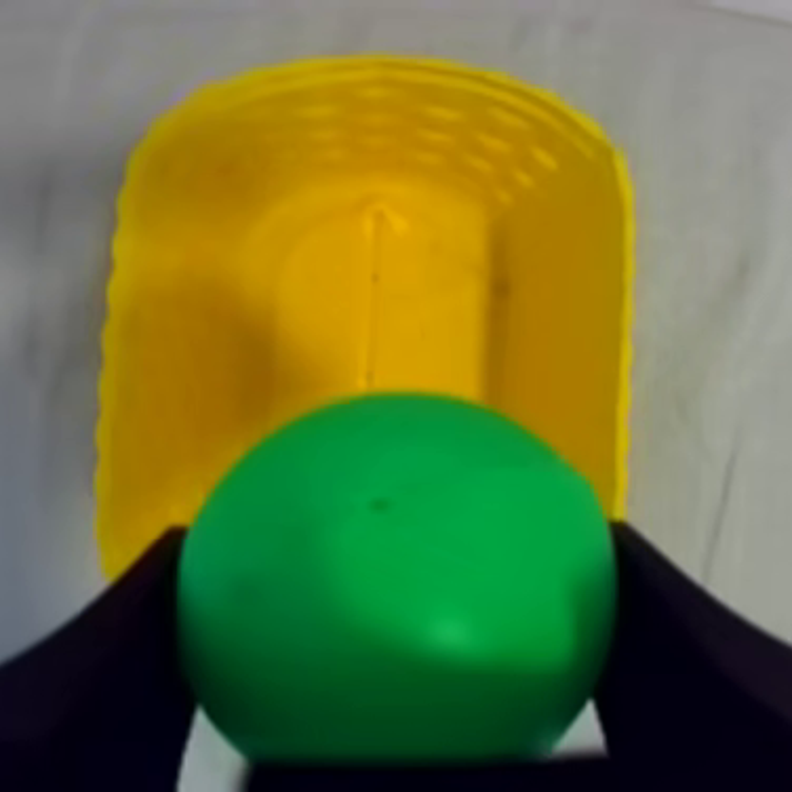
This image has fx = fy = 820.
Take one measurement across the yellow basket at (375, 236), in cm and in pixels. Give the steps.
True size ≈ 19.5 cm
Edges: (105, 331), (630, 267)
Size in pixels = √((630 - 105)² + (331 - 267)²) = 529 px
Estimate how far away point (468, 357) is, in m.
0.391
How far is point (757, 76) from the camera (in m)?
0.403
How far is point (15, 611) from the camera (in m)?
0.411
